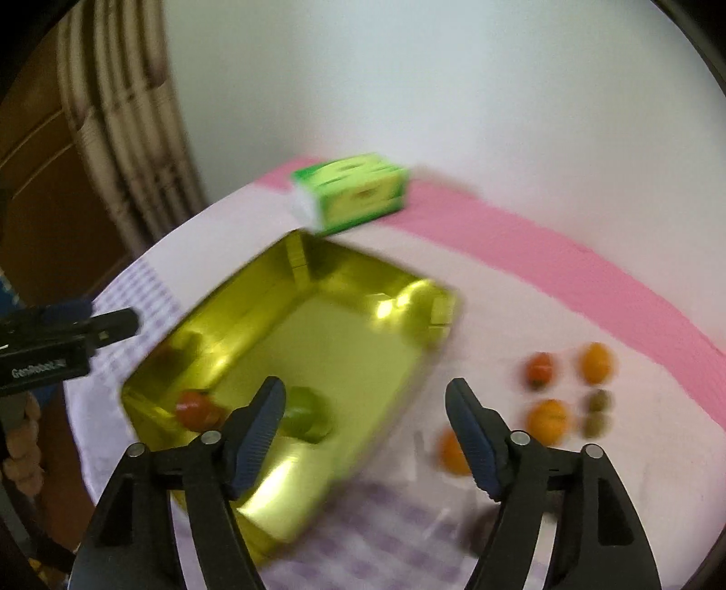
Question: I want to know how far the spot at 307,233 is from the camera.
A) 26.2 centimeters B) 9.8 centimeters C) 16.0 centimeters
Answer: A

Question: Looking at this photo, what's the depth of the spot at 130,243?
A) 35.4 centimeters B) 16.3 centimeters C) 167.5 centimeters D) 77.0 centimeters
Answer: D

Question: What depth does the camera see the spot at 213,310 at?
A) 165.7 centimeters B) 21.8 centimeters C) 42.9 centimeters D) 84.3 centimeters
Answer: B

Question: I need to know if the spot at 588,307 is closer than 10 centimeters to the camera.
A) No B) Yes
Answer: A

Question: How far does the spot at 130,243 sit from the spot at 588,307?
A) 73.5 centimeters B) 129.8 centimeters
Answer: B

